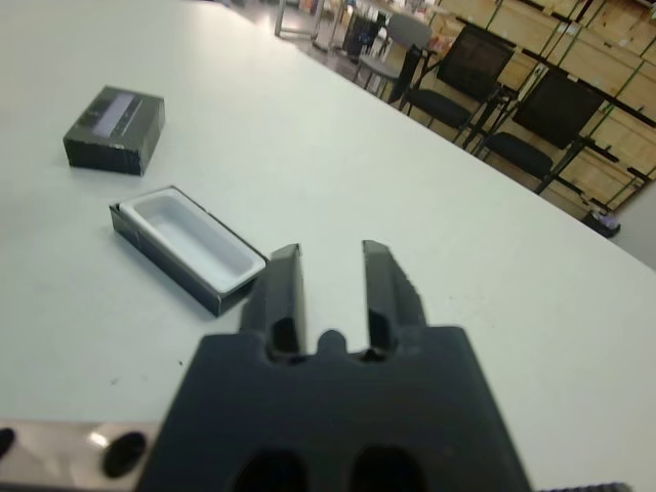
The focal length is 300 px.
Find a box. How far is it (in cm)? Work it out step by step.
Pixel: (190, 240)
Opposite edges: (161, 268), (207, 213)
Size in pixels = √((207 - 161)² + (268 - 213)²) = 72 px
Physical size ≈ 5.0 cm
Distance = focal length × physical size / size in pixels = 300 × 5.0 / 72 = 20.8 cm
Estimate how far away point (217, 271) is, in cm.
21.7
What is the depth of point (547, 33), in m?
2.124
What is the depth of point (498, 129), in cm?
227.3
